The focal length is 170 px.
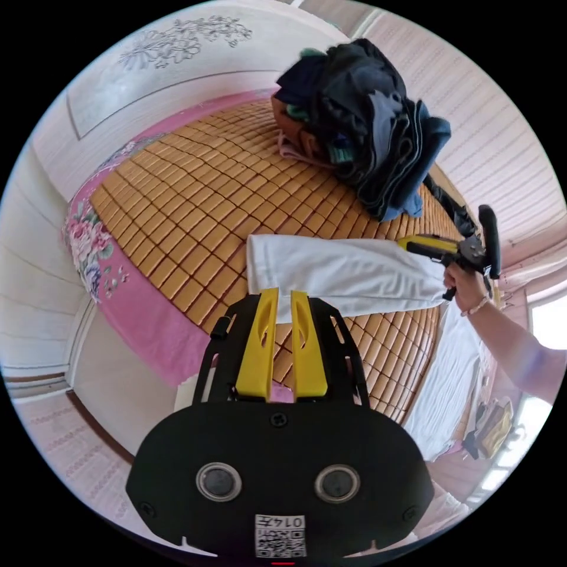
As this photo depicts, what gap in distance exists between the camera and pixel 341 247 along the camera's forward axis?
30.7cm

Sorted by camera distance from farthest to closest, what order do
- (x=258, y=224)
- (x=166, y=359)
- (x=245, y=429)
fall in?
(x=258, y=224)
(x=166, y=359)
(x=245, y=429)

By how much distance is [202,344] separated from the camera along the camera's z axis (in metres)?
0.221

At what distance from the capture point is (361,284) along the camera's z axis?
30.1 centimetres

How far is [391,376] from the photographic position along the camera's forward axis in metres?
0.282

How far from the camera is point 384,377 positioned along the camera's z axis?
0.911 feet

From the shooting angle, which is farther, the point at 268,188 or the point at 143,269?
the point at 268,188

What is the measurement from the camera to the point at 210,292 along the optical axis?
238 mm

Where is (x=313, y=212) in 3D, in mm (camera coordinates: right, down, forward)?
(59, -158, 322)

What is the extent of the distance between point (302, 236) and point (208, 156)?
0.986 ft

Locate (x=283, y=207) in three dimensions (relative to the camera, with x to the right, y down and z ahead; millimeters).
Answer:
(-2, -162, 307)

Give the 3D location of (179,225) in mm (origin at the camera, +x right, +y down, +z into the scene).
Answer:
(-185, -111, 244)

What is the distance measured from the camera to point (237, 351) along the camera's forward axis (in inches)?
2.92

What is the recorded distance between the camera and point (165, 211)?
0.792ft

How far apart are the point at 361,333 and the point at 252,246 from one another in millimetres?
248

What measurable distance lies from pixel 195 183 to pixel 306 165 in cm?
27.4

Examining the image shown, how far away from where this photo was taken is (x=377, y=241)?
1.118ft

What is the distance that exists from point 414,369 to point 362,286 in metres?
0.257

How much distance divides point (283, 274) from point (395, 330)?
0.267 meters

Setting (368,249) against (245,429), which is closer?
(245,429)

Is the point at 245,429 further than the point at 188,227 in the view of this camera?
No

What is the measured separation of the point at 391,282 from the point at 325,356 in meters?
0.330

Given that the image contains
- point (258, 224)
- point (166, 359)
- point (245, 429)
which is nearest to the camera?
point (245, 429)
